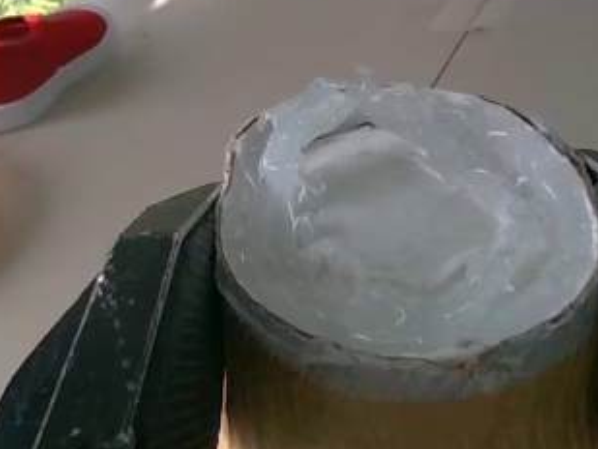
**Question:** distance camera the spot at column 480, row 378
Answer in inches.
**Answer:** ~2.9 inches

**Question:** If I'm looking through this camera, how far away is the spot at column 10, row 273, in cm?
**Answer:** ~38.2 centimetres

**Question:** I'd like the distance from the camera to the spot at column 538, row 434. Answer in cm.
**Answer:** ~7.9 centimetres

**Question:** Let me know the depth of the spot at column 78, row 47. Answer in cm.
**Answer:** ~56.2 centimetres

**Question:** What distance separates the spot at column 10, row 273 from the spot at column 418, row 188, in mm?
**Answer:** ~329 millimetres

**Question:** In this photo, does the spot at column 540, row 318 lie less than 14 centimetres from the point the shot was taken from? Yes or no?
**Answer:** Yes

